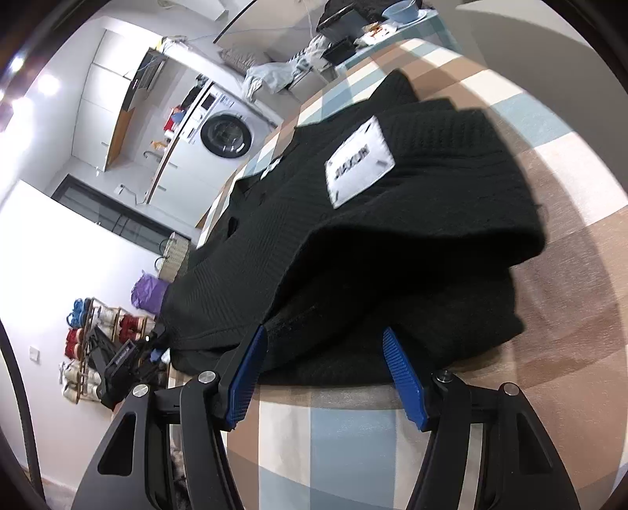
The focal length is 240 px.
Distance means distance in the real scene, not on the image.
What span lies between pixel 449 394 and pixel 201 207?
11.951 feet

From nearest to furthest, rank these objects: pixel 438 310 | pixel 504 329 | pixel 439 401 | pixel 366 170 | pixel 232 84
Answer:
pixel 439 401 < pixel 504 329 < pixel 438 310 < pixel 366 170 < pixel 232 84

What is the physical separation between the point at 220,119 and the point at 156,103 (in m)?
1.49

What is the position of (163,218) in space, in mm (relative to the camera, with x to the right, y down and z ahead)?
(-2555, -819, 3219)

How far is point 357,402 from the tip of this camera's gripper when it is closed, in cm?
5.1

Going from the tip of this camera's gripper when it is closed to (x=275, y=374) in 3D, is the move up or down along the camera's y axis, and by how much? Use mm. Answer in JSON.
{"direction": "down", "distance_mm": 47}

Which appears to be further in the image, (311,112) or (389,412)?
(311,112)

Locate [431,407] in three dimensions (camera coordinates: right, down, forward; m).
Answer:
(0.035, 0.044, 0.062)

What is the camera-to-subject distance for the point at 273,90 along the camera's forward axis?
1.46 meters

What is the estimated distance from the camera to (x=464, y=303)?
0.349 ft

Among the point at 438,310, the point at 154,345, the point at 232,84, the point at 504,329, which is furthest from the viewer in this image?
the point at 232,84

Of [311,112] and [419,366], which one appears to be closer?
[419,366]

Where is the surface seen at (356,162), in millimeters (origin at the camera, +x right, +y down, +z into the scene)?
(23, -72, 150)

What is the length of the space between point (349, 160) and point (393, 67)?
276mm

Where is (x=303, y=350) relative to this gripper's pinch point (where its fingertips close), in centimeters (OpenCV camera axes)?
(-1.3, 1.6, 2.1)

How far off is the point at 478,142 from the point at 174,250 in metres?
2.09

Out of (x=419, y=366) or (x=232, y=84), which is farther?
(x=232, y=84)

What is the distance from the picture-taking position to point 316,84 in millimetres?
1439

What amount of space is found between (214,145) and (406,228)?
2.70m

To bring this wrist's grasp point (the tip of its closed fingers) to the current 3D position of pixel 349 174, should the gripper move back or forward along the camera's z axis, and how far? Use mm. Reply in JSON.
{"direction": "forward", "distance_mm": 27}

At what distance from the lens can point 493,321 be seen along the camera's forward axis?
0.09 m

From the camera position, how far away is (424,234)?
87 mm

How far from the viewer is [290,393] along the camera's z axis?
0.17 meters

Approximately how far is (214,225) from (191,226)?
3.51 metres

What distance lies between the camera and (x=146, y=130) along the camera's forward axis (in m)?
2.37

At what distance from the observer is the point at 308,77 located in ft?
4.55

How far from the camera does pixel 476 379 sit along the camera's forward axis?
0.09 metres
